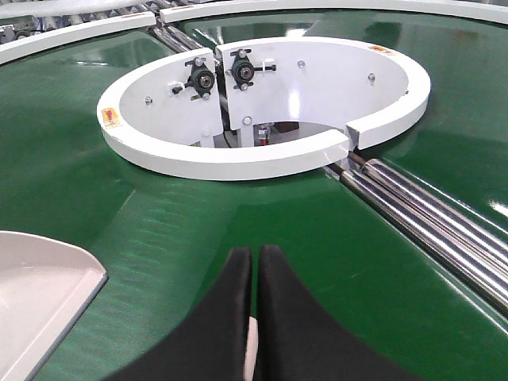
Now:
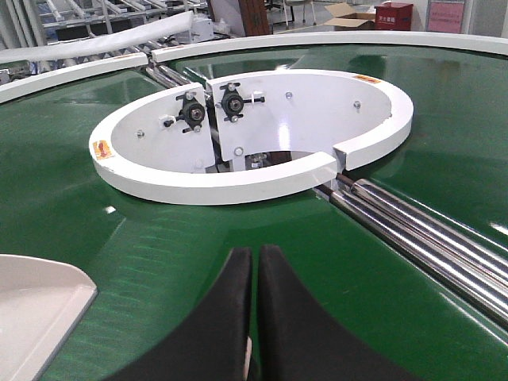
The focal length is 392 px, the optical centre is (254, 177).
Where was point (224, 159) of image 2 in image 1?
[232, 127]
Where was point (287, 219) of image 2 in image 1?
[296, 198]
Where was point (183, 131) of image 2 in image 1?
[192, 98]
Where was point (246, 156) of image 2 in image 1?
[254, 126]
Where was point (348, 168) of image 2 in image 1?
[360, 147]
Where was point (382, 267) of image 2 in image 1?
[390, 252]
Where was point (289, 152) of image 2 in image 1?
[298, 123]
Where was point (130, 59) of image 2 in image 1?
[137, 19]
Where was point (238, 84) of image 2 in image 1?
[249, 51]
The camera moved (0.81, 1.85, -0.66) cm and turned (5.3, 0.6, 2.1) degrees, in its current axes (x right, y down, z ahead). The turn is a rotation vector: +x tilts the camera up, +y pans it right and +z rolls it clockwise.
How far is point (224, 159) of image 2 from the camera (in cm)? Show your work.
Same point in image 1: (232, 127)
Lens distortion: small
With the camera's turn undone = (232, 127) rotated by (-5.3, -0.6, -2.1) degrees = (227, 164)
Disparity in y = 164 - 159 = 5 px, too small to triangulate
Estimated depth ≈ 112.6 cm
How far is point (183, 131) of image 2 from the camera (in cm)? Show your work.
Same point in image 1: (192, 98)
Lens distortion: small
With the camera's turn undone = (192, 98) rotated by (-5.3, -0.6, -2.1) degrees = (187, 137)
Disparity in y = 137 - 131 = 6 px, too small to triangulate
Estimated depth ≈ 101.0 cm
